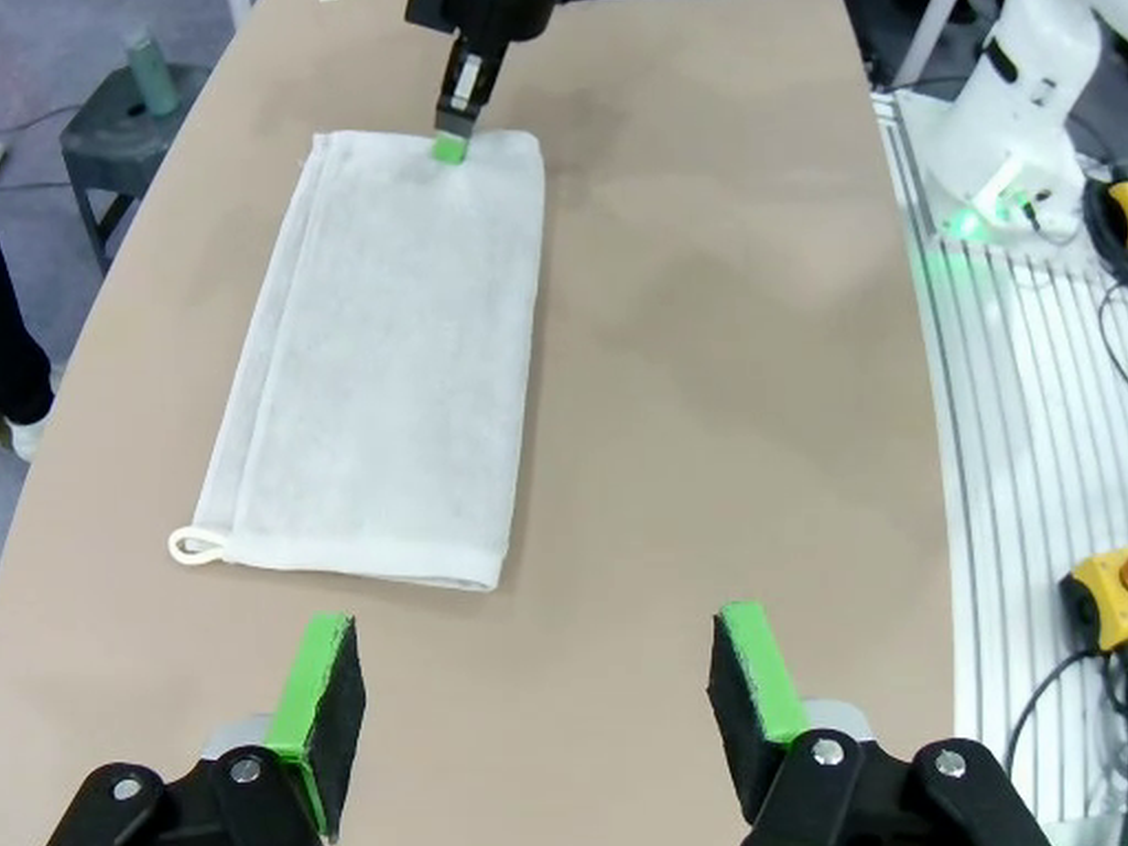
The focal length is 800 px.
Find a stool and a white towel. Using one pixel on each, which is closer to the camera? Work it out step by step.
Stool: pixel (113, 142), depth ≈ 121.4 cm
White towel: pixel (369, 443), depth ≈ 47.6 cm
Comparison: 47.6 < 121.4
Closer to the camera: white towel
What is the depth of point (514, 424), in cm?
48.6
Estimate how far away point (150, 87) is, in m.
1.209
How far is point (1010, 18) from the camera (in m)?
0.615
